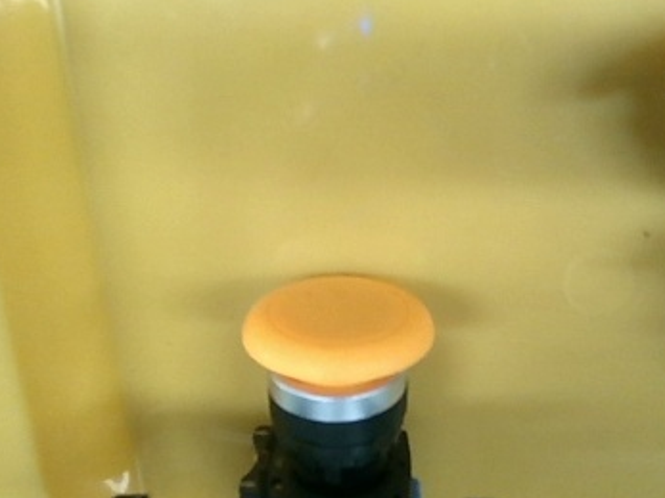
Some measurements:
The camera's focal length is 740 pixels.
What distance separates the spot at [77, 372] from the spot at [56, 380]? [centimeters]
1.0 centimeters

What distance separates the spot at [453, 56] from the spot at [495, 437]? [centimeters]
9.6 centimeters

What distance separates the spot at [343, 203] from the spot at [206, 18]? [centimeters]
5.0 centimeters

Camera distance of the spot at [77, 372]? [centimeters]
17.3 centimeters

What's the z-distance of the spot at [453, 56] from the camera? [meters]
0.159 meters

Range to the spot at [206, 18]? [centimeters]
16.1 centimeters

